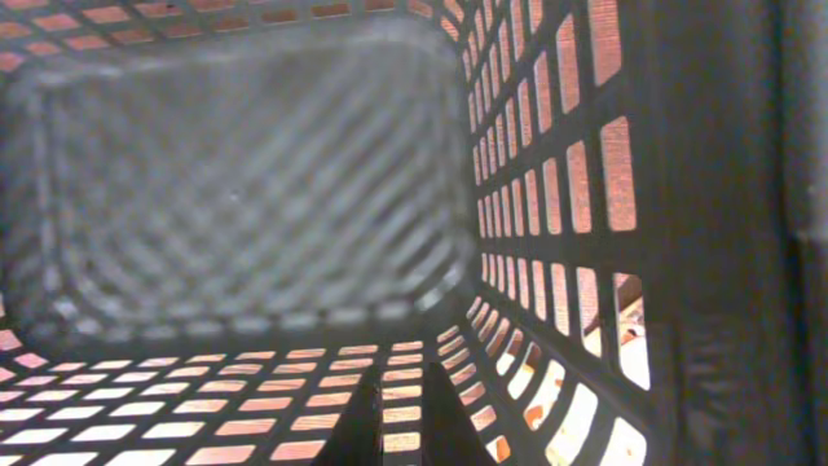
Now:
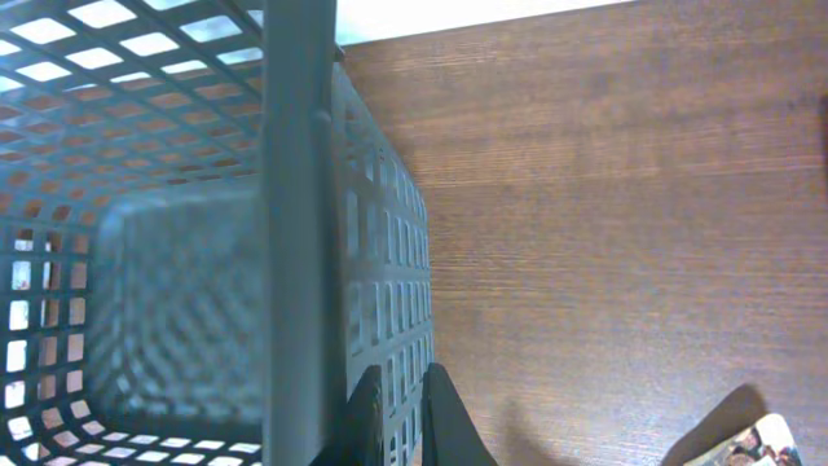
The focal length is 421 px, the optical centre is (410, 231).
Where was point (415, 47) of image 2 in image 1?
out of view
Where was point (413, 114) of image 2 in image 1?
out of view
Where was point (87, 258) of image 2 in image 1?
out of view
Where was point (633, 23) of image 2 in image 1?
out of view
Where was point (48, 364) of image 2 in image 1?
out of view
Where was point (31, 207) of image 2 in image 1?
out of view
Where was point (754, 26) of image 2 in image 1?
out of view
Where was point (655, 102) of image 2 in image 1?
out of view
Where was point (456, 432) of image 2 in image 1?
on the gripper
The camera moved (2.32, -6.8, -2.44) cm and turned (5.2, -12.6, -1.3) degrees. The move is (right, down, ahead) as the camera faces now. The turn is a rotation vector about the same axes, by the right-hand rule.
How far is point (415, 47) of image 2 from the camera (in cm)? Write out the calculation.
Match in image 1: out of view, so can't triangulate
Depth ≈ 39.8 cm
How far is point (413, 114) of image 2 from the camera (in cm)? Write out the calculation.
Match in image 1: out of view, so can't triangulate
Depth ≈ 39.0 cm
